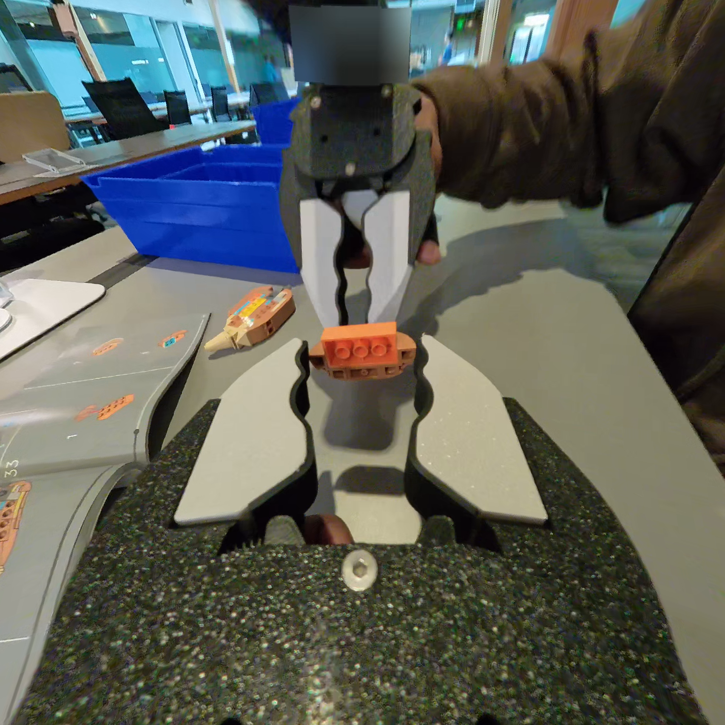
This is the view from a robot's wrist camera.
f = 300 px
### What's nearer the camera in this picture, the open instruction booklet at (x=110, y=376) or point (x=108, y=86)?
the open instruction booklet at (x=110, y=376)

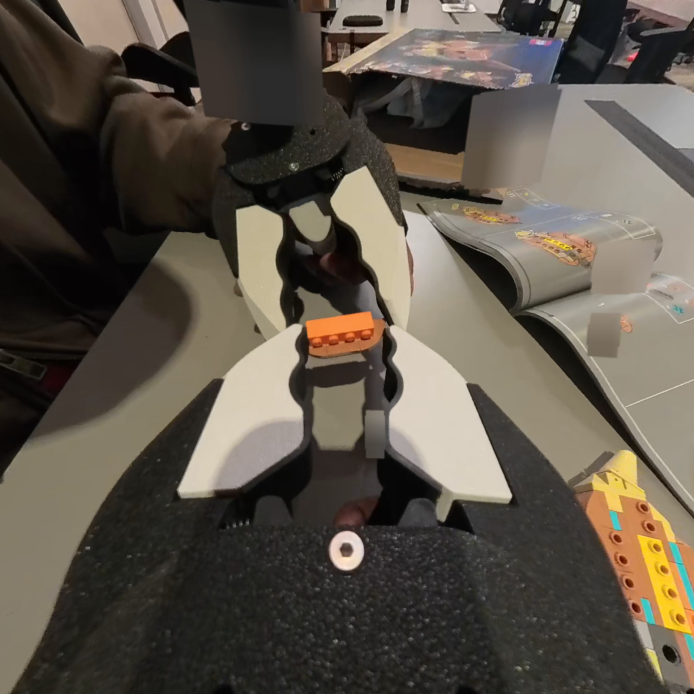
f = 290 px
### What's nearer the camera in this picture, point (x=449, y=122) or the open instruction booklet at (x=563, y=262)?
the open instruction booklet at (x=563, y=262)

